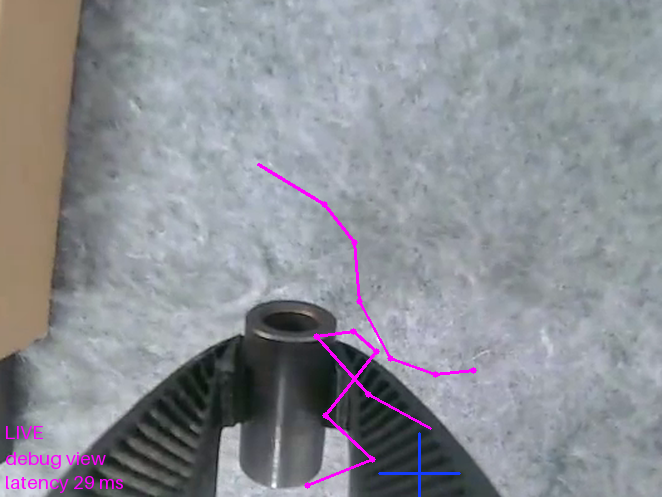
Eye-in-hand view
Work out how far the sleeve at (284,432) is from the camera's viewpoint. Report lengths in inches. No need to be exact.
4
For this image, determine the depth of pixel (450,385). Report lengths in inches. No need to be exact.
6
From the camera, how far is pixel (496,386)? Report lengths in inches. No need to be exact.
6
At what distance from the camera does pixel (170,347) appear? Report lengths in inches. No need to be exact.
6
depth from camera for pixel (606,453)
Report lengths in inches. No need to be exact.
6
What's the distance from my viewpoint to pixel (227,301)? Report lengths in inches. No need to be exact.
6
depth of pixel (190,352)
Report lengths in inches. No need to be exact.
6
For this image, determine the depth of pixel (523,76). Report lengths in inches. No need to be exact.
6
